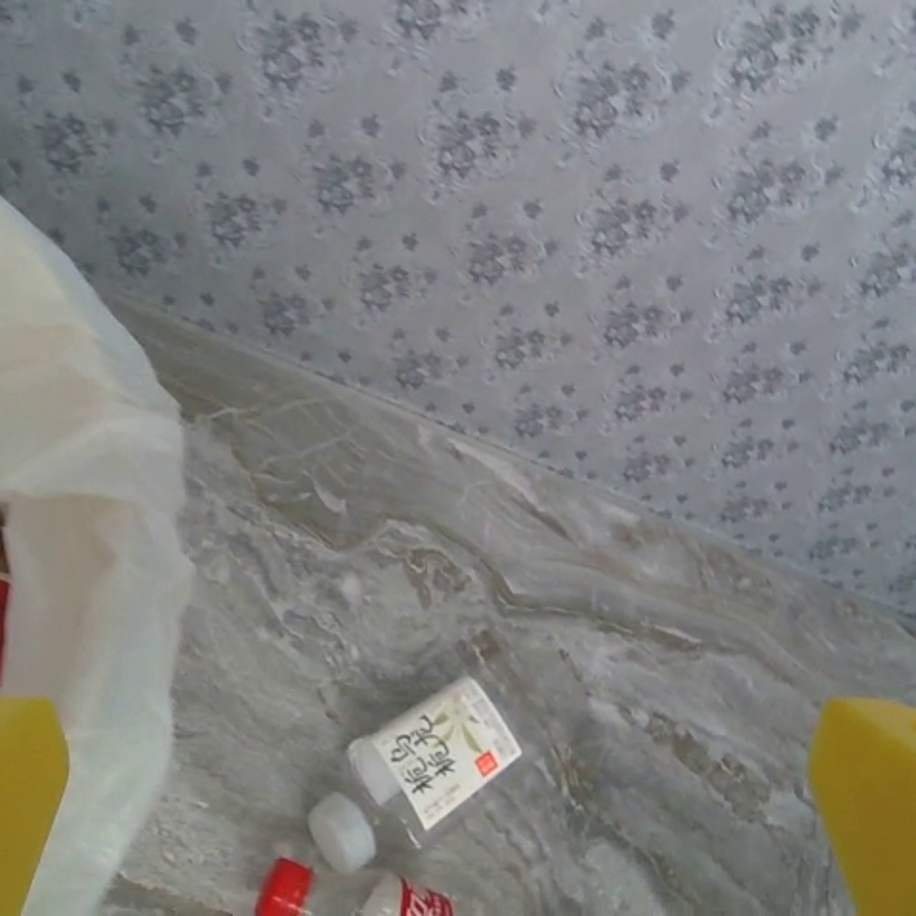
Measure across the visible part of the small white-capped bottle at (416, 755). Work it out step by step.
Real size ≈ 6.3 cm
Endpoints: (388, 723), (463, 807)
Size in pixels = √((463 - 388)² + (807 - 723)²) = 113 px
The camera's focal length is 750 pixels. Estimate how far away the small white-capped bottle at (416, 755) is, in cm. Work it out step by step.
Distance = focal length · real size / size in pixels = 750 · 6.3 / 113 = 41.8 cm
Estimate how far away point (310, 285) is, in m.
0.563
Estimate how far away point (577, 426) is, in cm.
65.1
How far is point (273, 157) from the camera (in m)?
0.483
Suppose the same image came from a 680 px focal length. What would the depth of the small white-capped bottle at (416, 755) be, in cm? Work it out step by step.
Distance = focal length · real size / size in pixels = 680 · 6.3 / 113 = 37.9 cm
